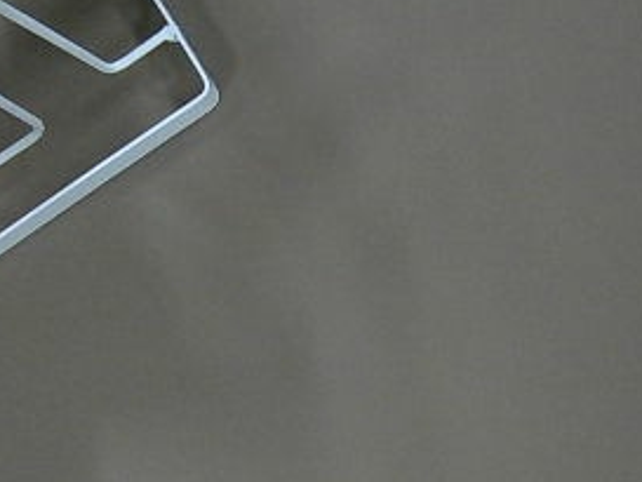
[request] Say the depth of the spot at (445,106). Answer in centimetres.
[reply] 38.1 centimetres
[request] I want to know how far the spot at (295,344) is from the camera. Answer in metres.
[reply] 0.378 metres
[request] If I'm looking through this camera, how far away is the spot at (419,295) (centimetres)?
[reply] 37.4 centimetres
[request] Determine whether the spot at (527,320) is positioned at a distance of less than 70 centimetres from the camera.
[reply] yes
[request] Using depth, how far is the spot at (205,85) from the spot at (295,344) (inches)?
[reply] 3.7 inches
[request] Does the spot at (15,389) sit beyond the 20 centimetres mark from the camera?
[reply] yes
